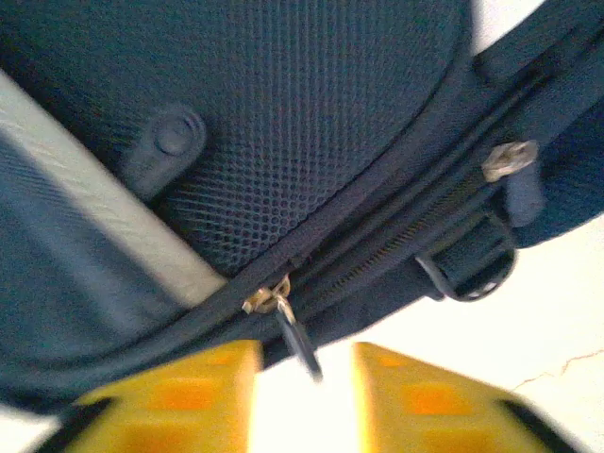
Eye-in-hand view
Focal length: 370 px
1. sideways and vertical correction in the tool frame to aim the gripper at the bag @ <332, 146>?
Right by 7mm; up by 45mm.
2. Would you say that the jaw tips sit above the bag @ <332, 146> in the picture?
No.
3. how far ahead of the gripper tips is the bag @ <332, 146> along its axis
35mm.
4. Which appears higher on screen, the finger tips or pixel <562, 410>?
The finger tips.
